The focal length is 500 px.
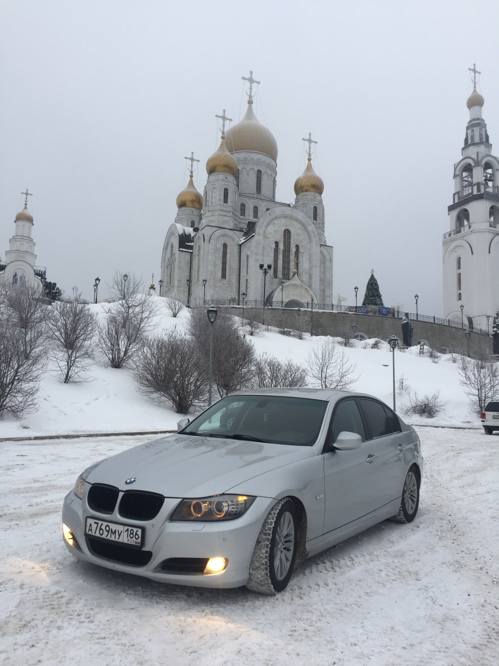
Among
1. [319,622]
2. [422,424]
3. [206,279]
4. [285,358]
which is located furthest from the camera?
[206,279]

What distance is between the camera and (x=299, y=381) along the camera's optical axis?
22062mm

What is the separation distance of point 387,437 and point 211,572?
276 cm

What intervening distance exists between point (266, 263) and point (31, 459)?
1829 inches

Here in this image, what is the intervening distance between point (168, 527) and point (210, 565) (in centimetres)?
36

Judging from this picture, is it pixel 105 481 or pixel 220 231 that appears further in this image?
pixel 220 231

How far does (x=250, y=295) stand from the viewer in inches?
2101

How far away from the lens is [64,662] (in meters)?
2.57

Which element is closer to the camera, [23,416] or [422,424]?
[23,416]

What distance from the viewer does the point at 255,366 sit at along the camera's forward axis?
2264 cm

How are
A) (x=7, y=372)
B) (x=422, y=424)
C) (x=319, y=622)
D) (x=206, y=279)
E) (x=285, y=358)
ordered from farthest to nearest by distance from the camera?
(x=206, y=279) → (x=285, y=358) → (x=422, y=424) → (x=7, y=372) → (x=319, y=622)

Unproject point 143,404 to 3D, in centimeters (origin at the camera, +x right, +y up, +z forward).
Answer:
(-428, -288, 2022)

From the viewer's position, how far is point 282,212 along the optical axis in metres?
55.1

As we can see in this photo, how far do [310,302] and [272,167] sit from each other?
19909 millimetres

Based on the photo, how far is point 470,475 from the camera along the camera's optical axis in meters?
8.55

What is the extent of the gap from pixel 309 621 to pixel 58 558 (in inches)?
81.6

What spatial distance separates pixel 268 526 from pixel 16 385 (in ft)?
46.7

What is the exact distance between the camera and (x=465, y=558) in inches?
175

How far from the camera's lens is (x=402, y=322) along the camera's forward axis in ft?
157

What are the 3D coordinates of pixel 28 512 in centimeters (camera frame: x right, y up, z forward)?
(-232, -189, 530)

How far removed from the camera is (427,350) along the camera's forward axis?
41.3m

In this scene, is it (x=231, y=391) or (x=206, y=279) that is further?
(x=206, y=279)

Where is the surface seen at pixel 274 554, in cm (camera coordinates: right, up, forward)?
(17, -153, 348)
